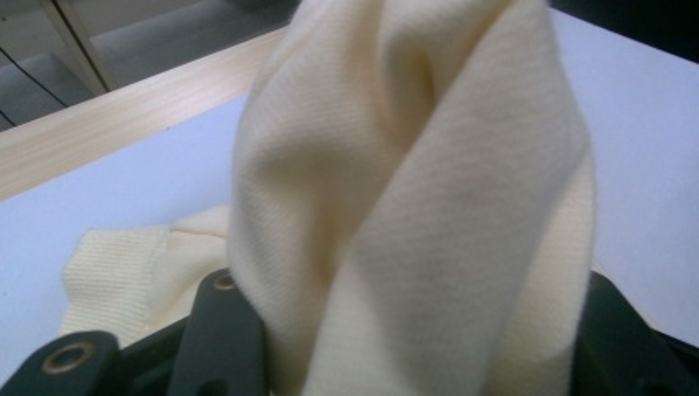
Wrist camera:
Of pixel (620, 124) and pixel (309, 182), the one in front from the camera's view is pixel (309, 182).
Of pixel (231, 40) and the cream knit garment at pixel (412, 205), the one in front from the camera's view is the cream knit garment at pixel (412, 205).
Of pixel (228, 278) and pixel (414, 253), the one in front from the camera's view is pixel (414, 253).
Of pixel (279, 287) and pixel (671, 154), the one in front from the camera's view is pixel (279, 287).
